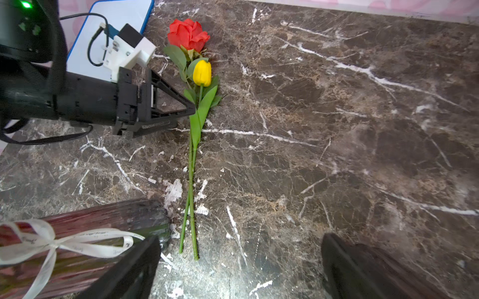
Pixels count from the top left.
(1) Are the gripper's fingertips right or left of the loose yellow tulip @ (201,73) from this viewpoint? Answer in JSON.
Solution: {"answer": "right"}
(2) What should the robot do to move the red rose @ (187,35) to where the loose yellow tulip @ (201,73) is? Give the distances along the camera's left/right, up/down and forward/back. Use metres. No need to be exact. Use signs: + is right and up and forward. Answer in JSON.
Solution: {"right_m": 0.03, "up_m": -0.08, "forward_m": -0.01}
